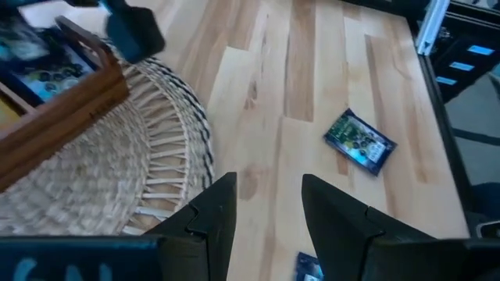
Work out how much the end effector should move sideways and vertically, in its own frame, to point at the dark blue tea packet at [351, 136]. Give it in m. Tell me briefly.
You'd move 0.11 meters right and 0.04 meters down.

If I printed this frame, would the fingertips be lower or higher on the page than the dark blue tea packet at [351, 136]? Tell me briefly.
In the frame, the fingertips appear lower than the dark blue tea packet at [351, 136].

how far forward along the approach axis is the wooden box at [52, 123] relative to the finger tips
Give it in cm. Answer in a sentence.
Along the gripper's pointing direction, the wooden box at [52, 123] lies ahead of the fingertips by 12 centimeters.

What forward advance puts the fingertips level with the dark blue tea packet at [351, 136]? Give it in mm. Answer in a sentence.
In the gripper's forward direction, the gap from the tips to the dark blue tea packet at [351, 136] measures 195 millimeters.

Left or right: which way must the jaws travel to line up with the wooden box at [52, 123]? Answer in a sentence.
With the gripper as reference, the wooden box at [52, 123] sits to the left.

